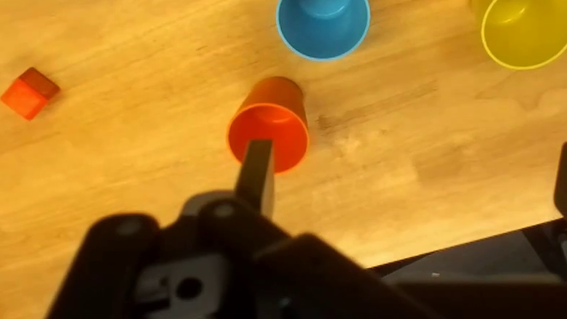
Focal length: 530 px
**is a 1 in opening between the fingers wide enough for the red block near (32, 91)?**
no

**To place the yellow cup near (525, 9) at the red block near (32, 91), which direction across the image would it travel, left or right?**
left

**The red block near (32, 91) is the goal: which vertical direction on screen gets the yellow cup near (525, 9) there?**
down

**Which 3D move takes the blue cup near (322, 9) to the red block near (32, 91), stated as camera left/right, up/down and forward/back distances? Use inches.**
11.6 in to the left, 3.1 in down, 1.0 in forward

